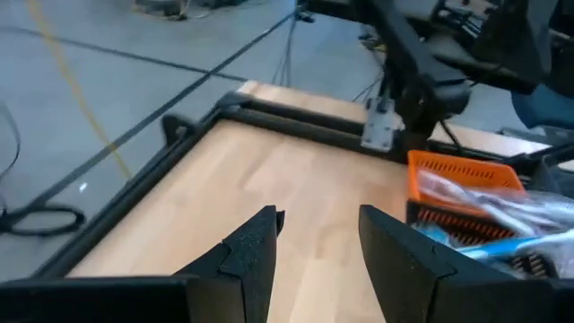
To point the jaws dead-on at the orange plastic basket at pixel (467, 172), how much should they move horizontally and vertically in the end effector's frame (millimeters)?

The gripper should go 261 millimeters to the right and 107 millimeters down.

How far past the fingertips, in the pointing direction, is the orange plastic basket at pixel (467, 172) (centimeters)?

The orange plastic basket at pixel (467, 172): 31.4 centimeters.

